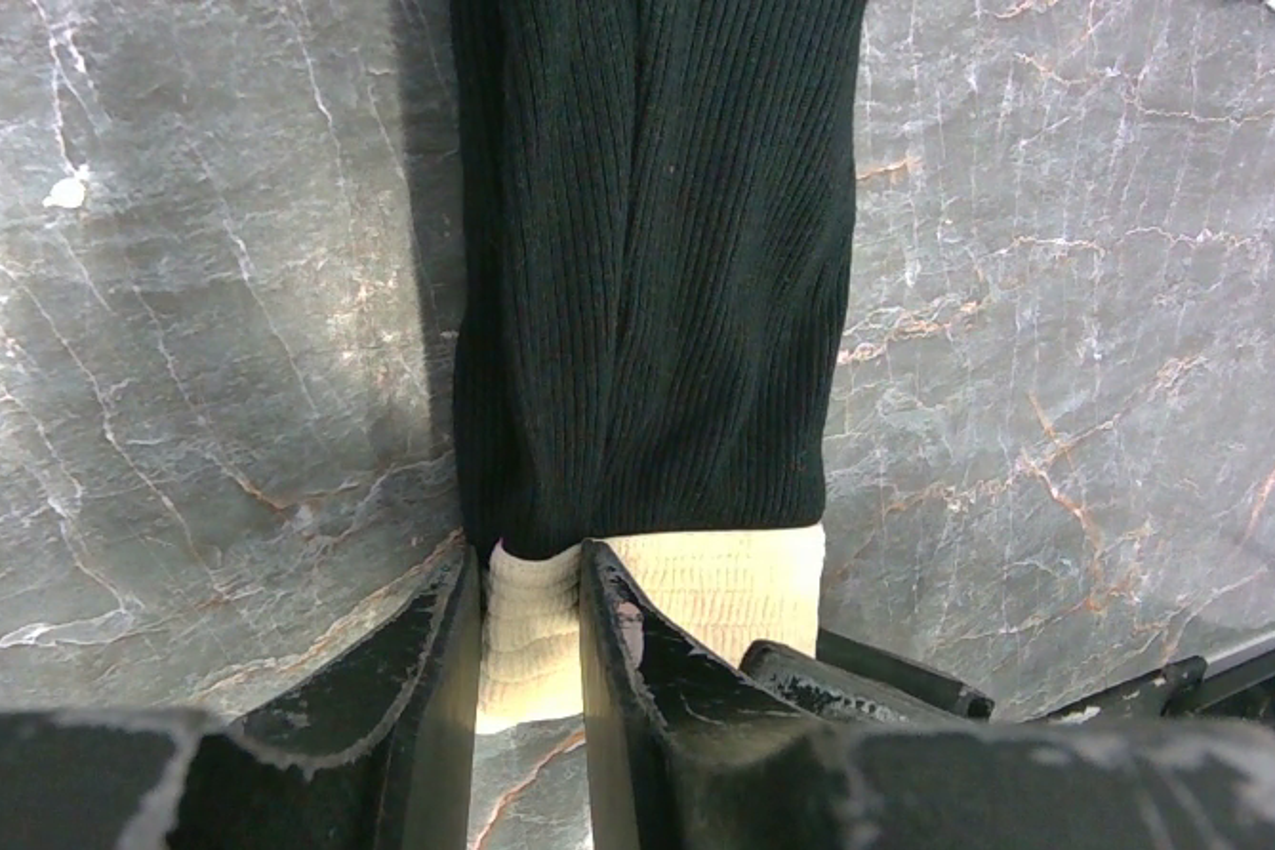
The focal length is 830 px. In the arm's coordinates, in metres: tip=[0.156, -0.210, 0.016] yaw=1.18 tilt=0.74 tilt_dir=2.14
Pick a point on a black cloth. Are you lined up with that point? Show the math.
Black cloth: at (658, 113)
Going straight down, the gripper lands at: (528, 562)
Error right in the picture: about 0.022 m
Error up in the picture: about 0.076 m
Picture right, in the arm's axes = (cos(yaw), sin(yaw)) = (cos(1.18), sin(1.18)) = (0.381, 0.925)
Picture up, in the arm's axes = (-sin(yaw), cos(yaw)) = (-0.925, 0.381)
Move = error right * picture right + error up * picture up = 0.022 * (0.381, 0.925) + 0.076 * (-0.925, 0.381) = (-0.062, 0.049) m
Target = tip + move = (0.156, -0.210) + (-0.062, 0.049) = (0.094, -0.161) m
Length of the move = sqrt((-0.062)^2 + 0.049^2) = 0.079 m
Lined up (within 0.02 m)? 0.079 >= 0.02, so no
